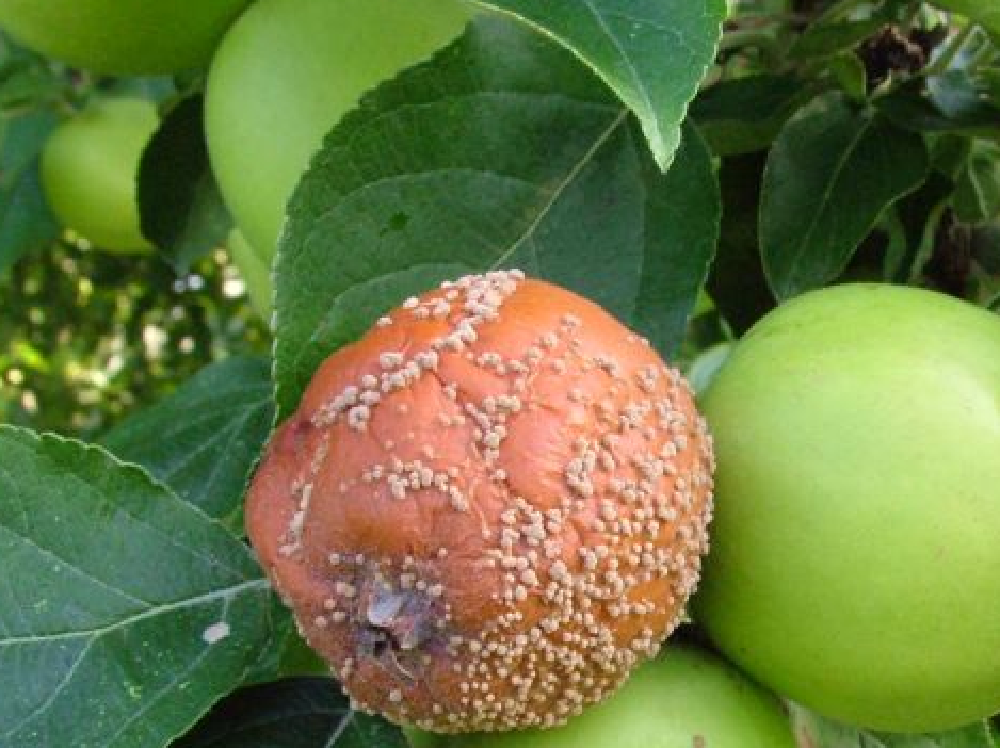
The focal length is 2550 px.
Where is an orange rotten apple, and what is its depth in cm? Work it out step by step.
Pixel: (487, 506)
Edge pixels: (329, 663), (644, 344)
Span in pixels = √((644 − 329)² + (663 − 344)²) = 448 px
Actual span ≈ 6.2 cm
Depth = focal length × actual span / span in pixels = 2550 × 6.2 / 448 = 35.3 cm
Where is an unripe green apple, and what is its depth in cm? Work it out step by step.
Pixel: (900, 510)
Edge pixels: (853, 284), (947, 727)
Span in pixels = √((947 − 853)² + (727 − 284)²) = 453 px
Actual span ≈ 6.7 cm
Depth = focal length × actual span / span in pixels = 2550 × 6.7 / 453 = 37.7 cm
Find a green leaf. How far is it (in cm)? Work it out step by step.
Pixel: (489, 201)
Edge pixels: (284, 231), (711, 167)
Span in pixels = √((711 − 284)² + (231 − 167)²) = 432 px
Actual span ≈ 6.7 cm
Depth = focal length × actual span / span in pixels = 2550 × 6.7 / 432 = 39.5 cm
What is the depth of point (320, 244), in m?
0.382
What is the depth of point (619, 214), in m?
0.408
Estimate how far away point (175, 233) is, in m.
0.526
